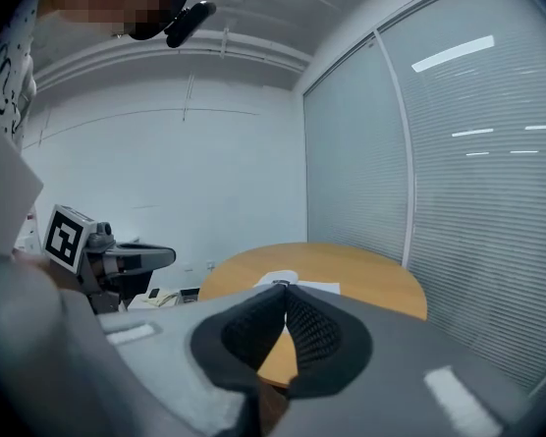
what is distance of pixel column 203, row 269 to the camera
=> Approximately 167.5 cm.
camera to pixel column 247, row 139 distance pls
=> Approximately 165.7 cm.
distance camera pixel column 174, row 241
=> Approximately 153.5 cm.
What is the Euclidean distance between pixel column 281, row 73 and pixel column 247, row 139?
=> Approximately 132.0 cm.
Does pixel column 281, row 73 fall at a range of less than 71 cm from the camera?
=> No.
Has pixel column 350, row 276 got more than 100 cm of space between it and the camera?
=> No.
